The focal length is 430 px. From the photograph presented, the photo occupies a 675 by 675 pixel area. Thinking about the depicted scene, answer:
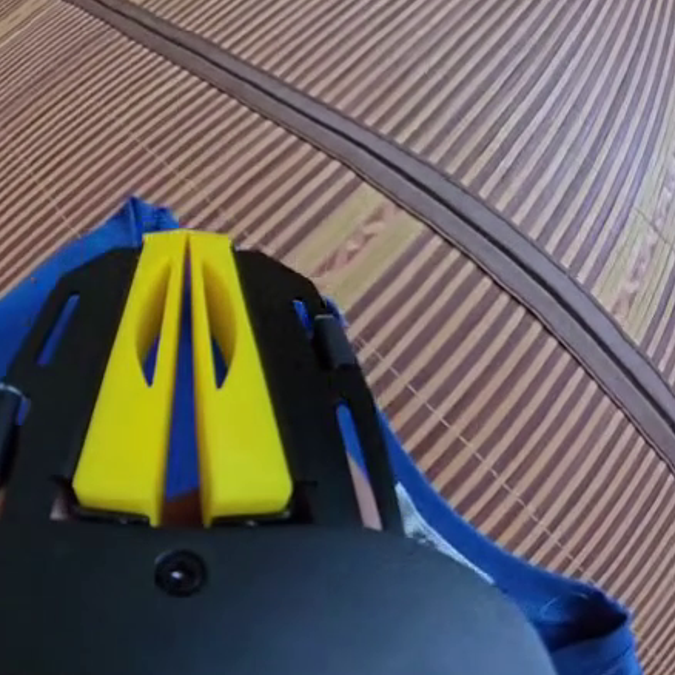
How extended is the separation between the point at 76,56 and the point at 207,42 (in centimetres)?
17.5

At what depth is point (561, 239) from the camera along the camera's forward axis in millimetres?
321

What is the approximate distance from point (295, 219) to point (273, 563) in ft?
0.954

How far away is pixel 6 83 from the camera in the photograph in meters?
0.357

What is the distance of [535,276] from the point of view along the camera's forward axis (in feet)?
1.025

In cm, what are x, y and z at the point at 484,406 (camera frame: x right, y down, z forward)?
(9.9, 4.7, 29.3)

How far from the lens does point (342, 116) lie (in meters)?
0.344

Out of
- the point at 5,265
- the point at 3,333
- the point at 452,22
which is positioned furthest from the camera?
the point at 452,22

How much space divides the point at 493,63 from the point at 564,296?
0.227 meters

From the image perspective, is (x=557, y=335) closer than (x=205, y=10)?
Yes

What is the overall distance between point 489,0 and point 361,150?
10.55 inches

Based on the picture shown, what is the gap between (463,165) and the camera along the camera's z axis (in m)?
0.332

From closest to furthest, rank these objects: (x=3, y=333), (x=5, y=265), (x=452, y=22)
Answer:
(x=3, y=333) → (x=5, y=265) → (x=452, y=22)

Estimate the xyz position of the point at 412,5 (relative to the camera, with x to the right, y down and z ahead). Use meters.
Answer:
(0.108, -0.338, 0.381)

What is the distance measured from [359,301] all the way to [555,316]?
0.474ft

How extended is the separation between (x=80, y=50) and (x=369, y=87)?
0.353 meters

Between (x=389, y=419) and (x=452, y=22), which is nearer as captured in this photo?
(x=389, y=419)

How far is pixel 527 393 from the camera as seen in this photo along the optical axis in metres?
0.296

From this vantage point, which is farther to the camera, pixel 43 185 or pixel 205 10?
pixel 205 10

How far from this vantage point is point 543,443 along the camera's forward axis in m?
0.290

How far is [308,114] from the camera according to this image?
34.5 cm

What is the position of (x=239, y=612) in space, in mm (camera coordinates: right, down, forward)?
(-9, 35, 49)

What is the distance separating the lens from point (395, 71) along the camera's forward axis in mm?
356
